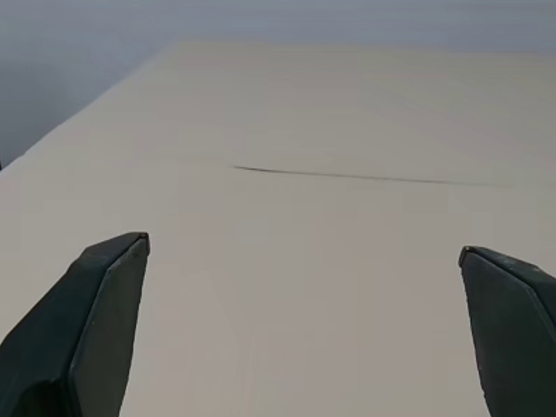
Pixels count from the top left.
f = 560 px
depth excess of the spot at pixel (459, 159) over the spot at pixel (479, 312): 13.6 inches.
distance from camera to the spot at pixel (167, 200): 15.6 inches.
3D distance between the spot at pixel (479, 312) and the spot at pixel (221, 236): 9.6 inches.
farther from viewpoint the spot at pixel (542, 215) vs the spot at pixel (75, 94): The spot at pixel (75, 94).
